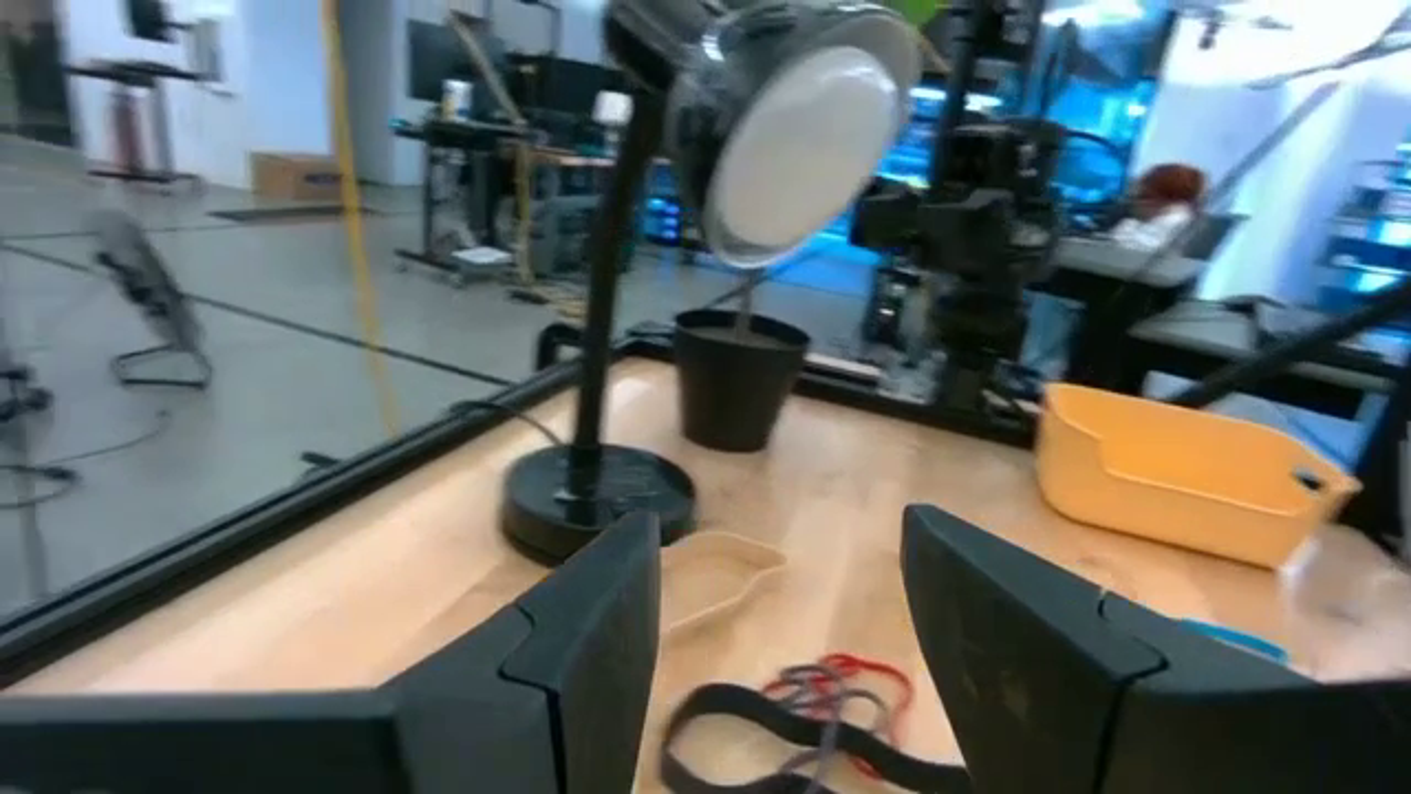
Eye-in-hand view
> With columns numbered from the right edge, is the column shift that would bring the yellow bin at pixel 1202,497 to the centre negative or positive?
Positive
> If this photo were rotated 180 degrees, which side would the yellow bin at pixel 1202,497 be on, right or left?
Left
